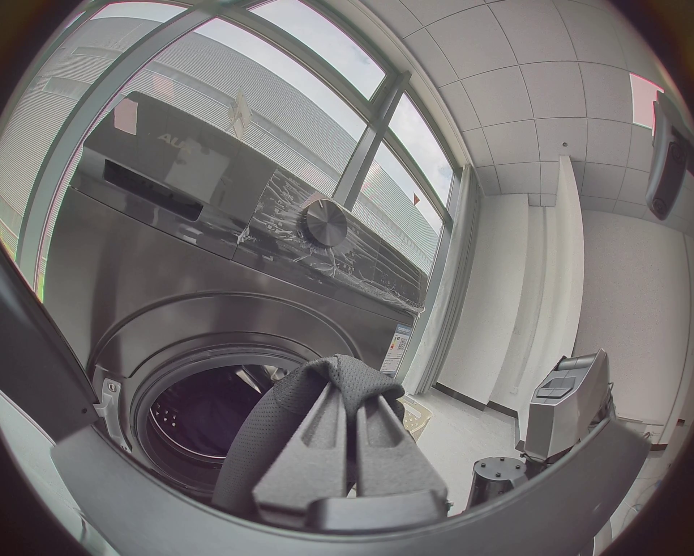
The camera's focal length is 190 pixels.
The spot at (464, 209) sits 1.88 metres from the camera.
Seen from the camera, the spot at (451, 207) lies further off than the spot at (307, 169) by about 1.06 metres.
Of the spot at (380, 262) and the spot at (384, 132), the shallower in depth is the spot at (380, 262).
The distance from the camera to the spot at (385, 148) comes out to 1.30 metres.
From where the picture was taken, the spot at (416, 232) is about 1.72 metres away.
The distance of the spot at (380, 262) from the spot at (384, 132) is about 1.31 metres.
